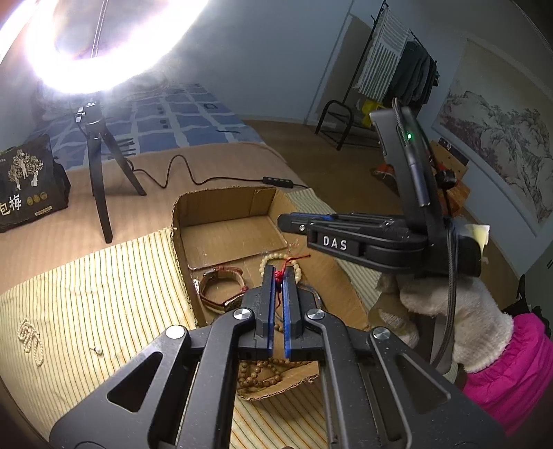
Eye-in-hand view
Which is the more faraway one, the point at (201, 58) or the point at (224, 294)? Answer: the point at (201, 58)
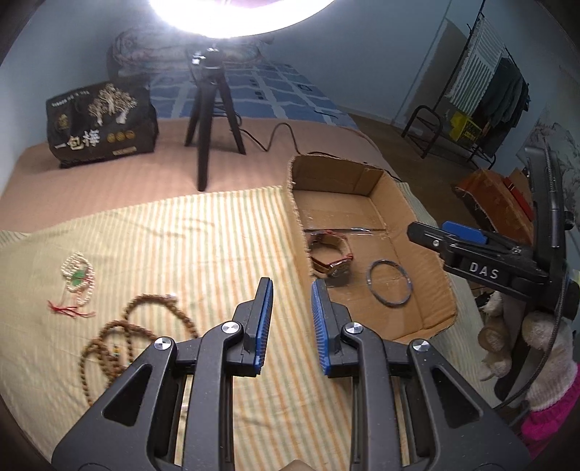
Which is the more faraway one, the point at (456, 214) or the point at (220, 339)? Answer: the point at (456, 214)
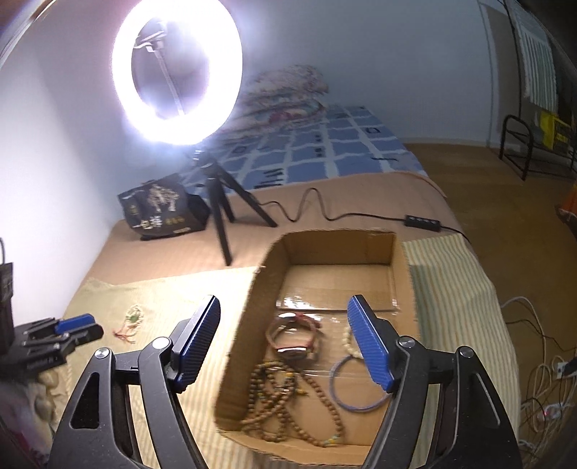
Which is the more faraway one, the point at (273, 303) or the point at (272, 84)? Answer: the point at (272, 84)
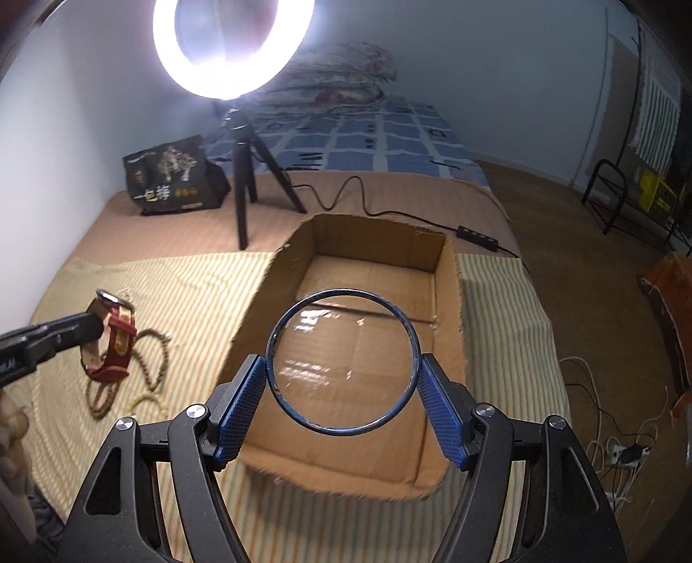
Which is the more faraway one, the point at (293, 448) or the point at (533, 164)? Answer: the point at (533, 164)
